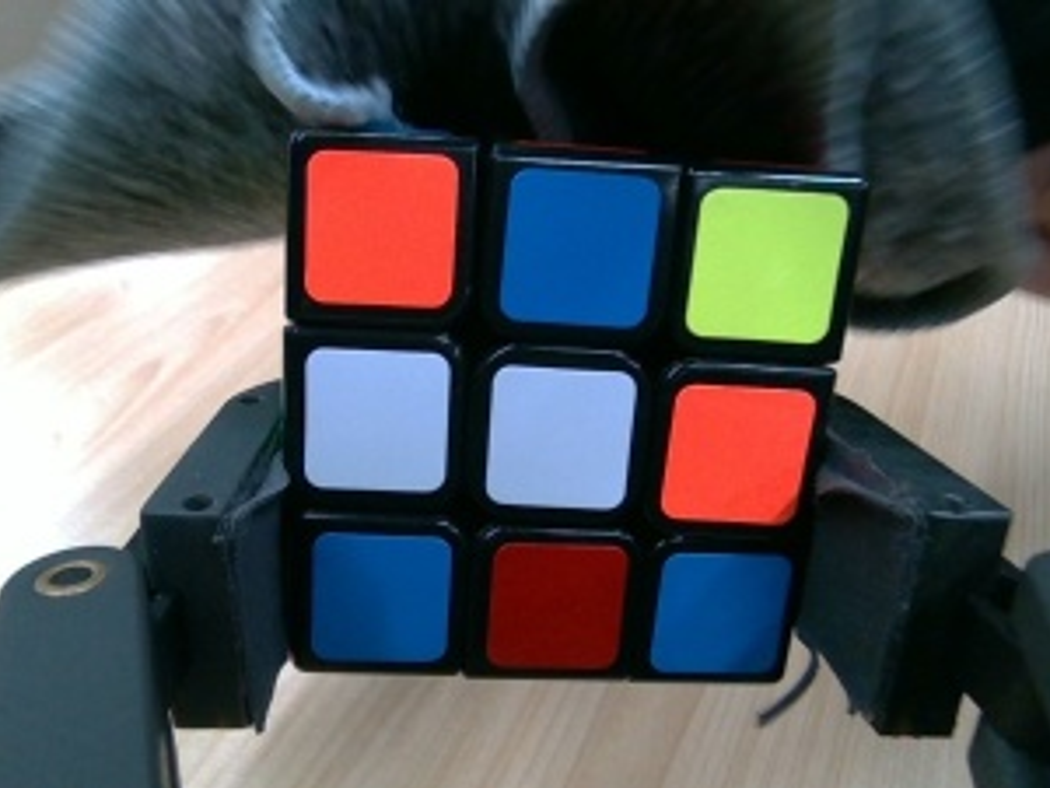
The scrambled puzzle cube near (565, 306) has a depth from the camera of 3.2 inches.
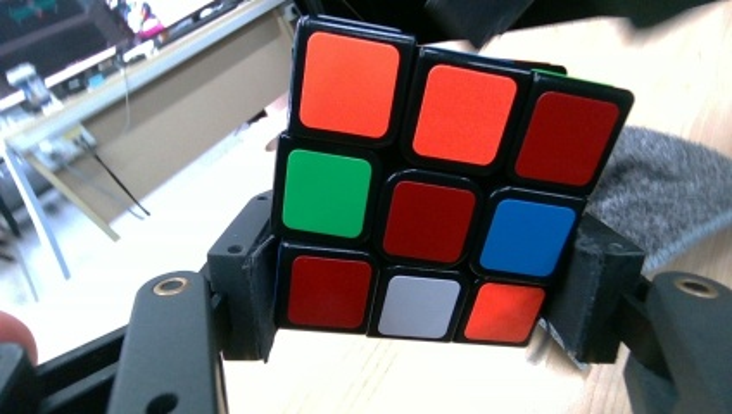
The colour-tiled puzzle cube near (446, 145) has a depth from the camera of 2.8 inches.
